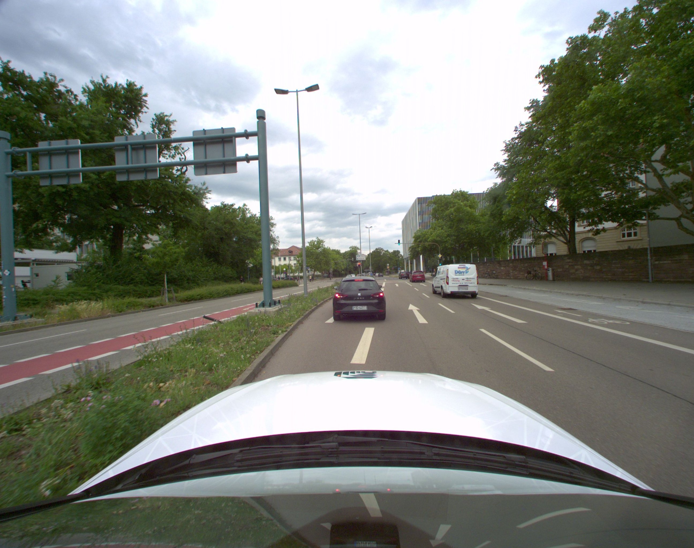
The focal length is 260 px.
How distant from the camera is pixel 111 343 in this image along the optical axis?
22.5 feet

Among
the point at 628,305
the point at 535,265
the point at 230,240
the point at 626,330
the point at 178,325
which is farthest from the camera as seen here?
the point at 230,240

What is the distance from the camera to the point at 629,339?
5.64 metres

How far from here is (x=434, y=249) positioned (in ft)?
153

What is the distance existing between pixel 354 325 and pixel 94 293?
21677mm

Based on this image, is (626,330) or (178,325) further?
(178,325)

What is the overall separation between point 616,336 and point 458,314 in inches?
165

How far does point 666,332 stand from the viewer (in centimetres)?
627

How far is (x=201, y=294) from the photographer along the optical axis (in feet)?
66.5

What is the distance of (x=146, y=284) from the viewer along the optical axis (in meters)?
23.1

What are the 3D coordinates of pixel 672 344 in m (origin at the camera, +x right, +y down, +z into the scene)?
(6.47, 1.43, 5.24)

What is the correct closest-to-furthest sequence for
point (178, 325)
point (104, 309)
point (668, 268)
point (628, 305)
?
point (178, 325) < point (628, 305) < point (104, 309) < point (668, 268)

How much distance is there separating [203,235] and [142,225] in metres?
13.0

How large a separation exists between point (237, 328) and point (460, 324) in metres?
6.19

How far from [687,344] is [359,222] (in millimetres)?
44026

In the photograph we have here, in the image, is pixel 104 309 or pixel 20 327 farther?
pixel 104 309

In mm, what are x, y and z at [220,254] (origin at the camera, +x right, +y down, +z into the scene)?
(-18617, -2488, 36766)

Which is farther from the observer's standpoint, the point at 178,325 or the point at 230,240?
the point at 230,240

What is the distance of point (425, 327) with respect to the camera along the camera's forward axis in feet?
23.9

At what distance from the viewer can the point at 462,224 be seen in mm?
43177

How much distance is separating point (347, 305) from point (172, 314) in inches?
410

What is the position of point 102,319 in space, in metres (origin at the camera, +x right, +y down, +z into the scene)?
(-12.14, 2.25, 12.62)

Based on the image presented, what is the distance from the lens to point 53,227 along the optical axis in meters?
23.6
